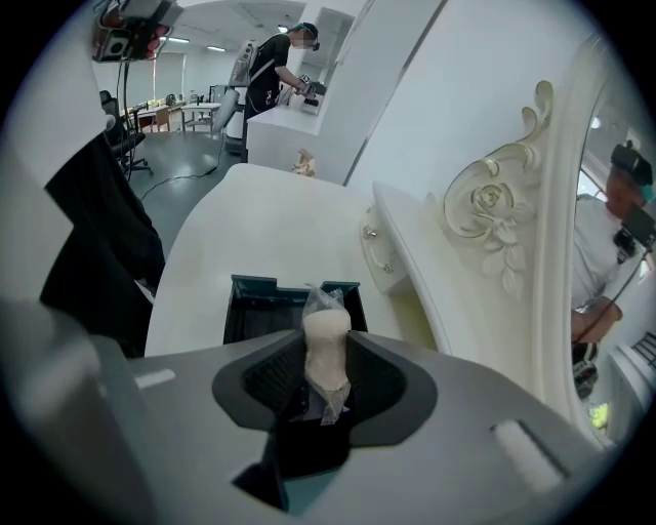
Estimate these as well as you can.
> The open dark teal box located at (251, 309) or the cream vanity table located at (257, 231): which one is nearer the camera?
The open dark teal box
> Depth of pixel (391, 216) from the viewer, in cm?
Approx. 21.6 cm
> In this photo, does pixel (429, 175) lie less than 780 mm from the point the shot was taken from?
Yes
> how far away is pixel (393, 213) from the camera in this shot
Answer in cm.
Approx. 22.3 cm
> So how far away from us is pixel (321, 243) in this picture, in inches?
Approx. 10.4 in
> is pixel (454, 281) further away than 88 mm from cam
Yes
